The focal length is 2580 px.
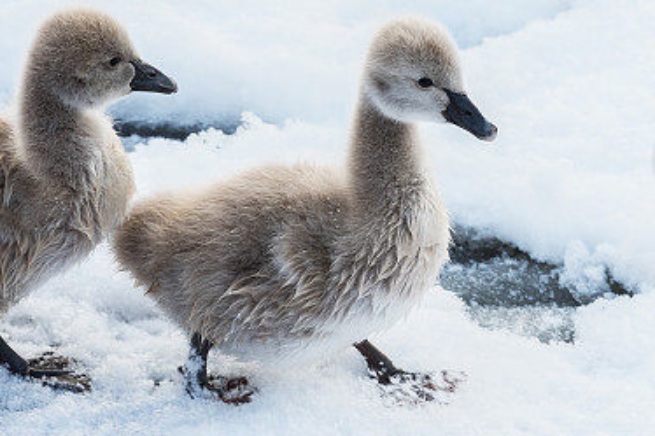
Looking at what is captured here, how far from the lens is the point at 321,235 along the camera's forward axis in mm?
8301

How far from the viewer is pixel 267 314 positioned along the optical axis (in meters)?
8.19

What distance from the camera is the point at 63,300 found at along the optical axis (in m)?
9.43

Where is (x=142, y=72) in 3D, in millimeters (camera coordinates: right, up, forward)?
(-613, 482, 8559)

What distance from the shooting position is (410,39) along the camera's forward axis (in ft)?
26.9

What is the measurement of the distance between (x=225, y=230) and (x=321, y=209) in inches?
12.8

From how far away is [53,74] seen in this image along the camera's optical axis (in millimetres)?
8264

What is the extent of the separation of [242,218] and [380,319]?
57 centimetres

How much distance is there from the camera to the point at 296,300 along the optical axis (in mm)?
8181

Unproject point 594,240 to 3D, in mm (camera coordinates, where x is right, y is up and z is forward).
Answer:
(1038, -89, 10028)

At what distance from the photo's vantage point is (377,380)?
8819 millimetres

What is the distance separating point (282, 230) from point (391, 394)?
2.46 feet

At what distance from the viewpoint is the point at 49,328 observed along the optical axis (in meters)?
9.17

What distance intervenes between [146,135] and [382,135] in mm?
3004

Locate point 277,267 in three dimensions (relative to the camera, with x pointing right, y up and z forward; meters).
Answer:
(-0.16, -0.16, 8.19)

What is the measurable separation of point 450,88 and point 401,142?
0.29m

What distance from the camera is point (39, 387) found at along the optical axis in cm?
847

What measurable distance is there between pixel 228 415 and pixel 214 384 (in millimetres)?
334
